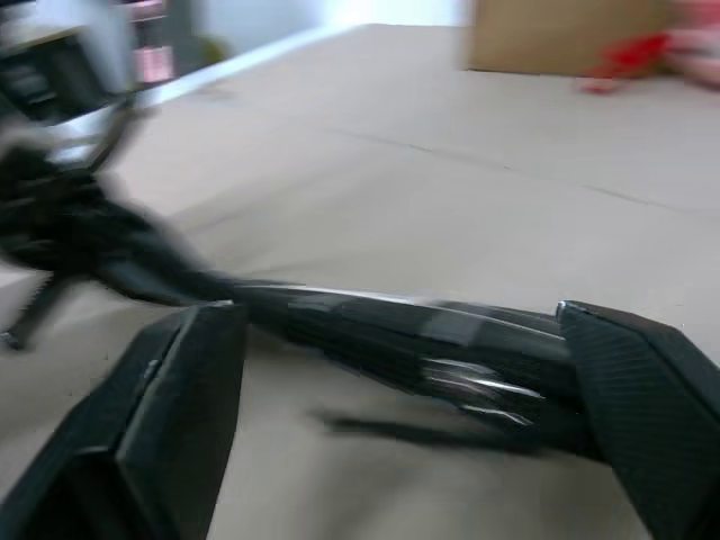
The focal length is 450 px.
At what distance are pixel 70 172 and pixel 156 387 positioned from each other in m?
0.18

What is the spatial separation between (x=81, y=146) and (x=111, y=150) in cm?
1.3

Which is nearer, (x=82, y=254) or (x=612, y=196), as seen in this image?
(x=82, y=254)

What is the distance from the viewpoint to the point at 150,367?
0.211ft

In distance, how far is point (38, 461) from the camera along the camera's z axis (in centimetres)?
5.5

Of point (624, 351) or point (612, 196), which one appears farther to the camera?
point (612, 196)

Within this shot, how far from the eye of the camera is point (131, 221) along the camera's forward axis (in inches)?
8.06

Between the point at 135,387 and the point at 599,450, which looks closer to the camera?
the point at 135,387

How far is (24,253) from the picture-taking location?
198 mm

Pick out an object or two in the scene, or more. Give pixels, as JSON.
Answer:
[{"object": "pouch", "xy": [371, 326]}]

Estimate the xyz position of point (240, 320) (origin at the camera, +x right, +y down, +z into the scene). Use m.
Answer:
(-0.023, 0.010, 0.091)

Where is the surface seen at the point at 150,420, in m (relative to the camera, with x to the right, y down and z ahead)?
(-0.026, 0.019, 0.057)

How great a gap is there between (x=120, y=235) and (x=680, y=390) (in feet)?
0.68

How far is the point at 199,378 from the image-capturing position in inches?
2.67

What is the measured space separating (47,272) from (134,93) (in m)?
0.09

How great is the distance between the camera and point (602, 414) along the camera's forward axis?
0.08 m

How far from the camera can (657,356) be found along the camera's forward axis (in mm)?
68

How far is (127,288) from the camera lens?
201mm
